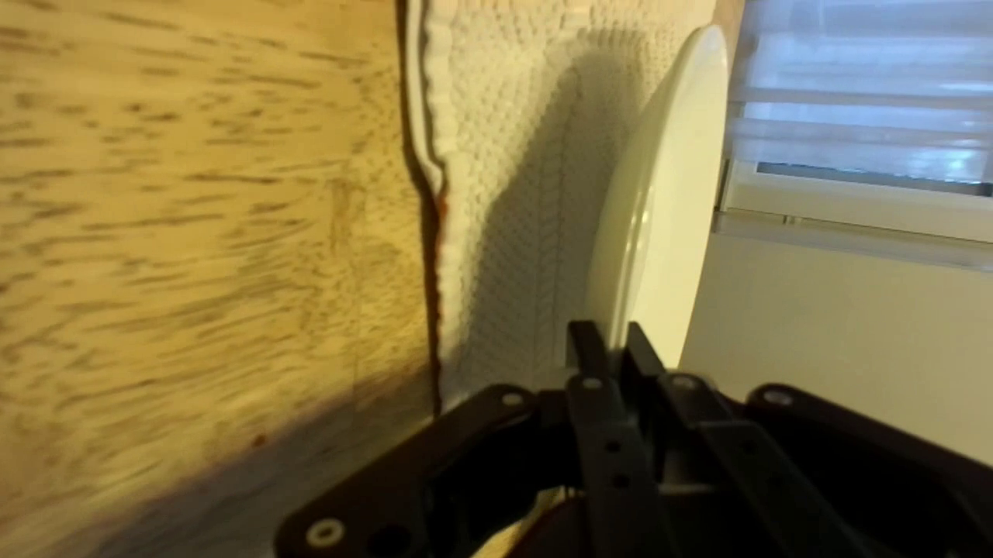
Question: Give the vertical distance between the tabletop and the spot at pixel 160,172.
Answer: Roughly 0.0 cm

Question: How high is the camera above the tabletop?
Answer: Roughly 9.3 cm

